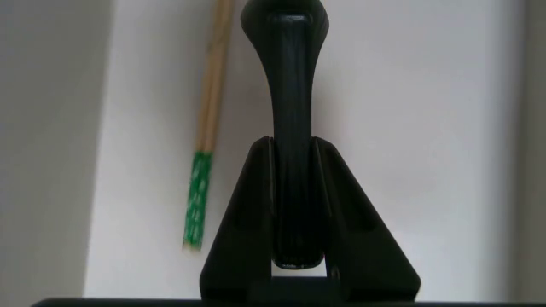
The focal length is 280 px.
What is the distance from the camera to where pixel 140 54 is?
0.680 ft

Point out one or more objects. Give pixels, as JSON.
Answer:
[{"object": "black utensil", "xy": [286, 94]}]

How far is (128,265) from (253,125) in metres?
0.143

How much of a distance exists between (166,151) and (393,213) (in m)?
0.181

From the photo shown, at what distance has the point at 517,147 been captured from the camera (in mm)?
215

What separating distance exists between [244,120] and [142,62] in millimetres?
87

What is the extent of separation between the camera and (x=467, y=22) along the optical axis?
213 millimetres

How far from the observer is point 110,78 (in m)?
0.208

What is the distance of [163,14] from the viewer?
0.678 feet

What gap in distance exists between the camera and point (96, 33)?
0.670ft

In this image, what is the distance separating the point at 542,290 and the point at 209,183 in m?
0.246

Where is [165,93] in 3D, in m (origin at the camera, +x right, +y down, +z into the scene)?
(-0.080, -0.044, 0.209)

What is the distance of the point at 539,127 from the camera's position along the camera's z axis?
202 mm

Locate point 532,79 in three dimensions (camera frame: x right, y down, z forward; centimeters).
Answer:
(19.7, -5.4, 20.8)

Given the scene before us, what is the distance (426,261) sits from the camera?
0.704 ft
